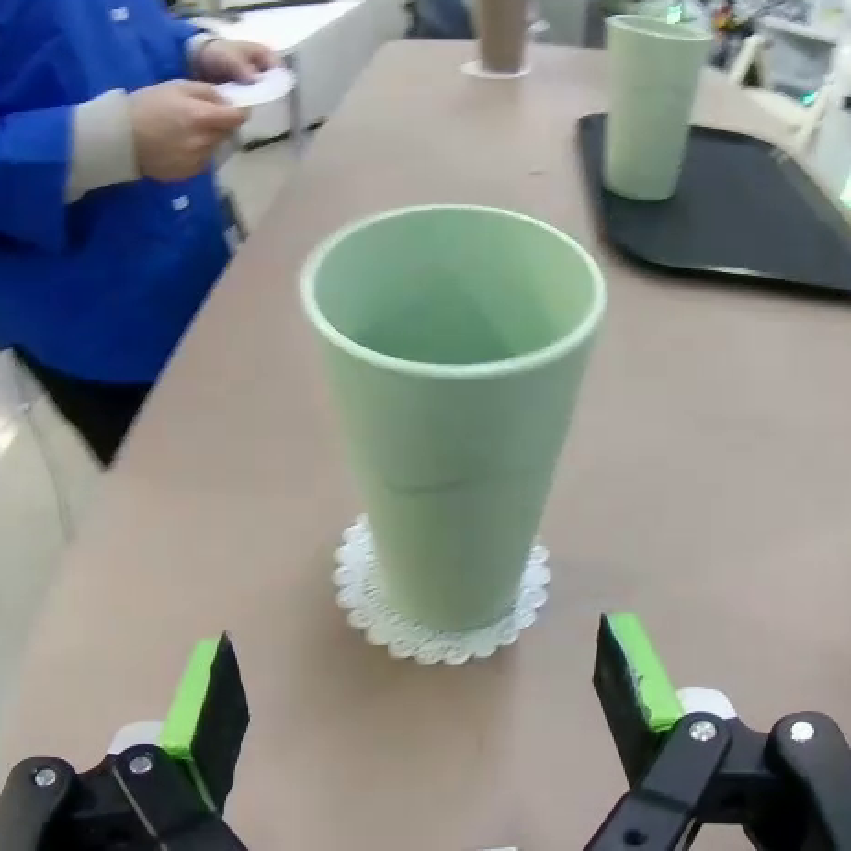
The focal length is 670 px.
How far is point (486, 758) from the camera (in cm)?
23.4
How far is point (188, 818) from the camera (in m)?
0.080
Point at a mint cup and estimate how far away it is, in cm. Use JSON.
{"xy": [454, 313], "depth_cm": 23.2}
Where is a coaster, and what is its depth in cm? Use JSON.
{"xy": [405, 638], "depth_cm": 26.8}
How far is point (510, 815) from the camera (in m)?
0.217
